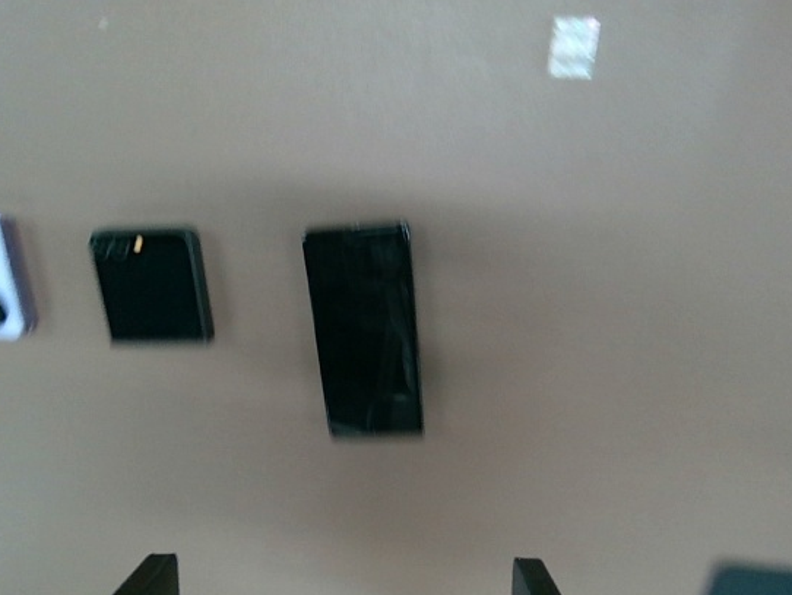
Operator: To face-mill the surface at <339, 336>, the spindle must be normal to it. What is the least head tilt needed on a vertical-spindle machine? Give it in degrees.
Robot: 1 degree.
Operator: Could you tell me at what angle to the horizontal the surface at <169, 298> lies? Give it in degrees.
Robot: 1 degree.
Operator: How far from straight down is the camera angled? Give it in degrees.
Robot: 17 degrees.
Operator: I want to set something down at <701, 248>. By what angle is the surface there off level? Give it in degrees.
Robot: 0 degrees.
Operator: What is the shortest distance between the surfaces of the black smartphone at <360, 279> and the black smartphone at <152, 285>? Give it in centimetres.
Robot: 7.2 cm.
